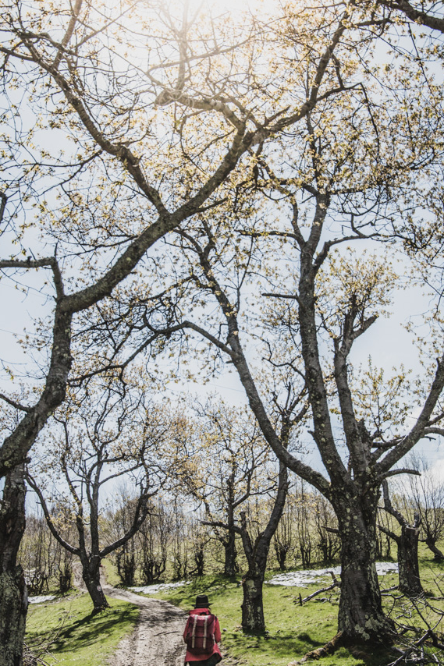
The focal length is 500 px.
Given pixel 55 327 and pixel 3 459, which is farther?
pixel 55 327

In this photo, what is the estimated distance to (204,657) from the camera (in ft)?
29.8

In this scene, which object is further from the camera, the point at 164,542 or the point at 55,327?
the point at 164,542

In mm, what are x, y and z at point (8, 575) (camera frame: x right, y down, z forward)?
(-3542, 4026, 8041)

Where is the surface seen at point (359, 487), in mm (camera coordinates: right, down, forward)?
(3422, 3872, 12551)

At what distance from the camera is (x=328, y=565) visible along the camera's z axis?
34187mm

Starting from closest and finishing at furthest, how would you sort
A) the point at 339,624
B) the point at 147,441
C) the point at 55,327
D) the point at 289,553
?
1. the point at 55,327
2. the point at 339,624
3. the point at 147,441
4. the point at 289,553

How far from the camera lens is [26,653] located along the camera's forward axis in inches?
442

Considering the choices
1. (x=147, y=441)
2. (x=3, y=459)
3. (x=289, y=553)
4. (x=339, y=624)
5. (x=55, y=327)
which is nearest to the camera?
(x=3, y=459)

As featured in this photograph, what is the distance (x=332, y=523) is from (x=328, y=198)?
35424 mm

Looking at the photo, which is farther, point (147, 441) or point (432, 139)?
point (147, 441)

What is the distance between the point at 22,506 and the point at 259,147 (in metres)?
9.71

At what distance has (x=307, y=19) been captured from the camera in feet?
33.3

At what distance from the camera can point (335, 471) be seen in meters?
12.3

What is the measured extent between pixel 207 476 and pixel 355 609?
2670 centimetres

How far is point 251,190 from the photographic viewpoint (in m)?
12.8

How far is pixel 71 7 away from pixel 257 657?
1588 cm

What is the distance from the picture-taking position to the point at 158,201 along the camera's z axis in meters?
9.91

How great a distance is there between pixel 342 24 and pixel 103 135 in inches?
206

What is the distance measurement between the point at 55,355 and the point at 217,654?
20.7 feet

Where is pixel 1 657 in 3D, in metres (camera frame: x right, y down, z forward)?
(-3.40, 4.99, 7.41)

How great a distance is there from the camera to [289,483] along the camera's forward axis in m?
19.2

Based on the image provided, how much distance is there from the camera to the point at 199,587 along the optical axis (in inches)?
1355
